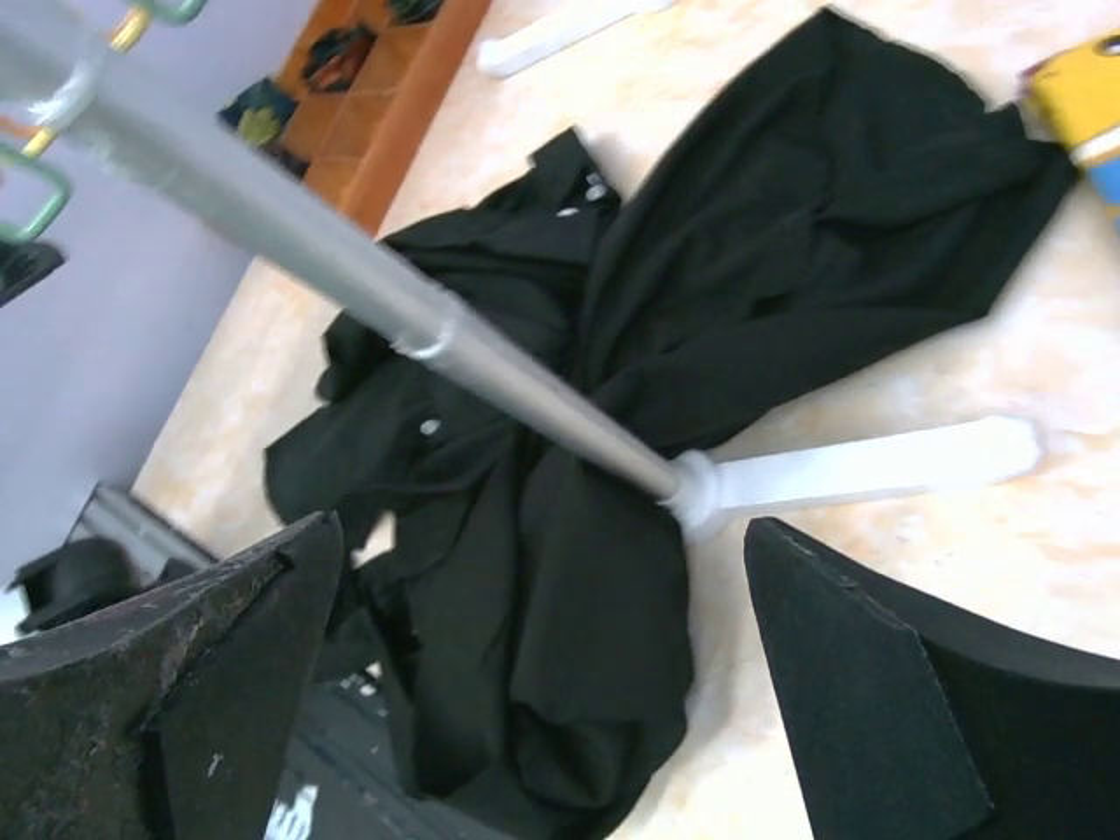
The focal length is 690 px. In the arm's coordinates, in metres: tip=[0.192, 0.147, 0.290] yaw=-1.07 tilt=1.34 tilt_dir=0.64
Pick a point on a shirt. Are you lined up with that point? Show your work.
Shirt: at (735, 298)
Going straight down, the gripper lands at: (793, 652)
Offset right in the image ≈ 0.002 m
Offset up in the image ≈ 0.203 m
Image right, in the arm's axes = (cos(yaw), sin(yaw)) = (cos(-1.07), sin(-1.07)) = (0.480, -0.877)
Image up, in the arm's axes = (-sin(yaw), cos(yaw)) = (0.877, 0.480)
Move = offset right × image right + offset up × image up = 0.002 × (0.480, -0.877) + 0.203 × (0.877, 0.480) = (0.179, 0.096) m
New position = tip + move = (0.192, 0.147) + (0.179, 0.096) = (0.371, 0.243) m
Length of the move = √(0.179² + 0.096²) = 0.203 m
Lined up (within 0.02 m)? 0.203 ≥ 0.02, so no
